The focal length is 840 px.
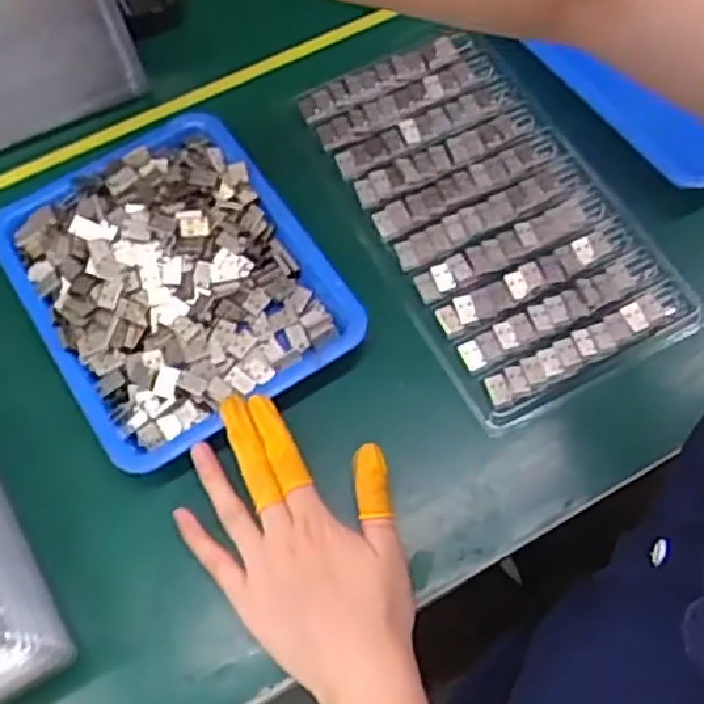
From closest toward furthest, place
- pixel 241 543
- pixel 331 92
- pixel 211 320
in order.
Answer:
pixel 241 543 → pixel 211 320 → pixel 331 92

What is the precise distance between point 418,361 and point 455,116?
0.623 ft

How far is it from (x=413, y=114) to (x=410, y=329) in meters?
0.169

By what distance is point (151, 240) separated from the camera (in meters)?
0.534

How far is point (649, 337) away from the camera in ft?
1.717

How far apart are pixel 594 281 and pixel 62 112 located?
1.281 ft

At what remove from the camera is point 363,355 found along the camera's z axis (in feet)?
1.720

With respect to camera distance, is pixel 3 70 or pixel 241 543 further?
pixel 3 70

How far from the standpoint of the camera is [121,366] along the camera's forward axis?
515mm

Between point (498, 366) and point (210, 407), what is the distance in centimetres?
17.7

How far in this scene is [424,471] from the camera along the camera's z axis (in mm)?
498

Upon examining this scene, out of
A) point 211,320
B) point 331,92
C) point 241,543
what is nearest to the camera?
point 241,543

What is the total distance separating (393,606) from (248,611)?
8.0cm

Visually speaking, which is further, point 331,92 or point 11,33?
point 331,92

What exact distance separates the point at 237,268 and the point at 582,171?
241 mm

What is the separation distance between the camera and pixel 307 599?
0.440m

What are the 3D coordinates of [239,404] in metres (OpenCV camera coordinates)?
(-0.064, 0.030, 0.479)

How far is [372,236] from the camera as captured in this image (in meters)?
0.551

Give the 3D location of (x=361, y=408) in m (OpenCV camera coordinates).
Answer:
(0.006, 0.034, 0.514)

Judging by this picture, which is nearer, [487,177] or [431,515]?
[431,515]

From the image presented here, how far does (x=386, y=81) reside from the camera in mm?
608

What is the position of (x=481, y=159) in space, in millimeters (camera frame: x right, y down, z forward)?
(89, -132, 576)

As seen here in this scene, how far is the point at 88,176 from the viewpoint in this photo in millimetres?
565
